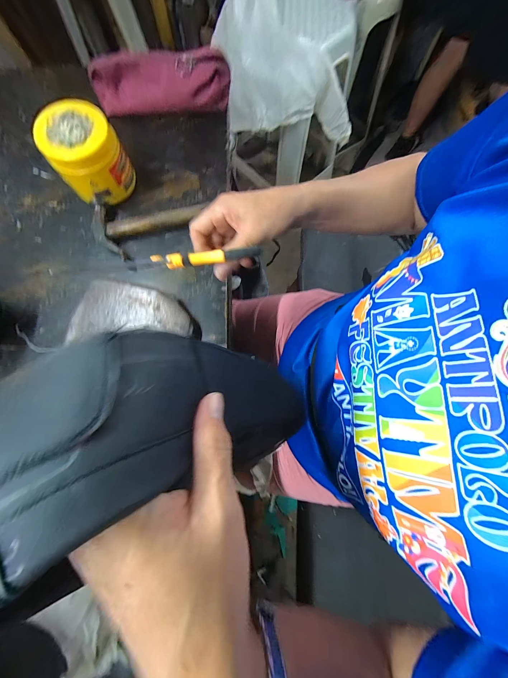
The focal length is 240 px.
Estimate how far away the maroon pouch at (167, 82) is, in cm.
41.6
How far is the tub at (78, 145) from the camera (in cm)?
36.3
